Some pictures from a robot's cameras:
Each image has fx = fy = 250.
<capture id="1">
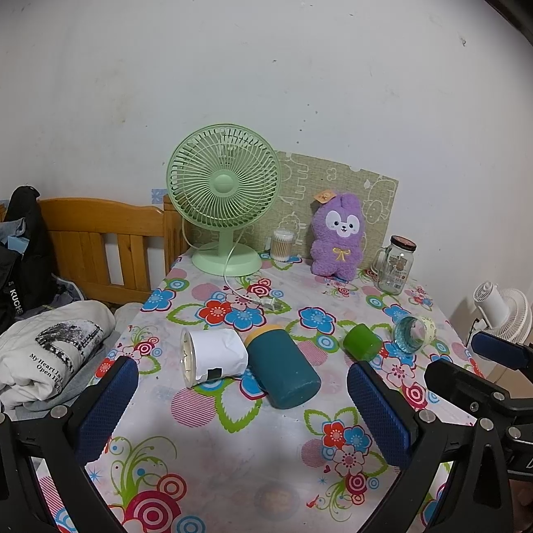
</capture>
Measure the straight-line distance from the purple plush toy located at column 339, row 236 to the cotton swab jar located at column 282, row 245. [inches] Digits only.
6.1
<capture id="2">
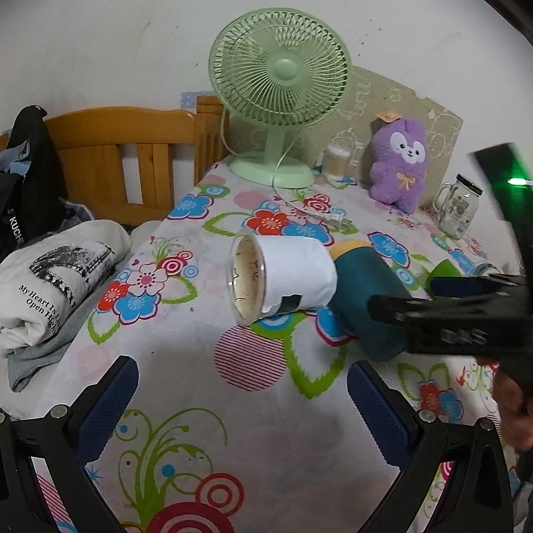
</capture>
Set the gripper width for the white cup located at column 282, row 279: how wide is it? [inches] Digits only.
2.4
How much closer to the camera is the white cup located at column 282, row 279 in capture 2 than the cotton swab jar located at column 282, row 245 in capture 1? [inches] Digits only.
18.8
